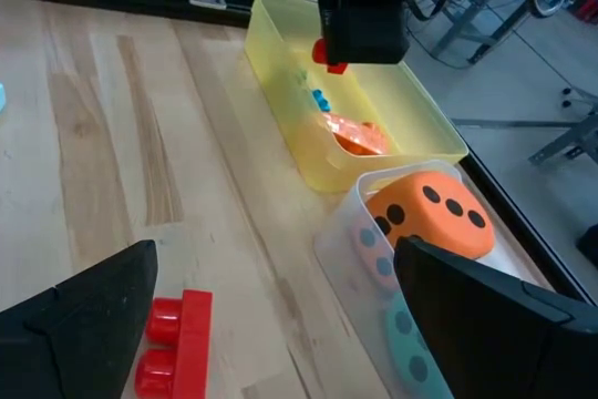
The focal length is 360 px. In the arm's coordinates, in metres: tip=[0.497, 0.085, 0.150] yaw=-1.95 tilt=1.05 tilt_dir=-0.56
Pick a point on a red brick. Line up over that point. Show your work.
Red brick: at (176, 343)
Where the gripper would land: (204, 360)
Offset right in the image ≈ -0.016 m
Offset up in the image ≈ 0.009 m
Image right, in the arm's axes = (cos(yaw), sin(yaw)) = (cos(-1.95), sin(-1.95)) = (-0.370, -0.929)
Image up, in the arm's axes = (-sin(yaw), cos(yaw)) = (0.929, -0.370)
Move = offset right * image right + offset up * image up = -0.016 * (-0.370, -0.929) + 0.009 * (0.929, -0.370) = (0.014, 0.012) m
Goal = tip + move = (0.497, 0.085) + (0.014, 0.012) = (0.511, 0.097) m
Length of the move = sqrt(0.014^2 + 0.012^2) = 0.018 m
Already lined up (within 0.02 m)? 0.018 < 0.02, so yes
